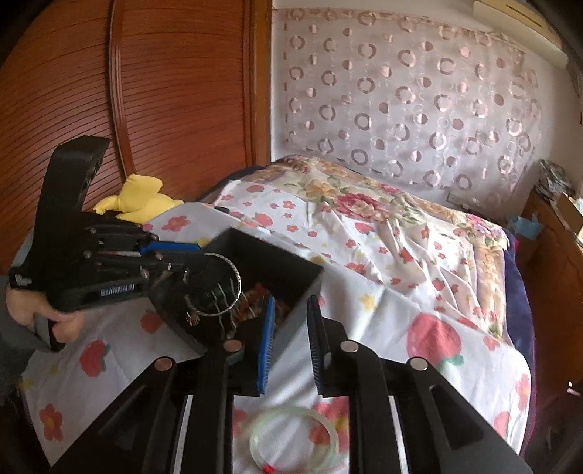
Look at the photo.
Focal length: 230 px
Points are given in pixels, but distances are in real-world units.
the spot at pixel (103, 201)–the spot at pixel (200, 125) distance: 57 centimetres
the spot at pixel (293, 257) range from camera: 23 centimetres
the spot at pixel (303, 118) depth (from camera): 191 centimetres
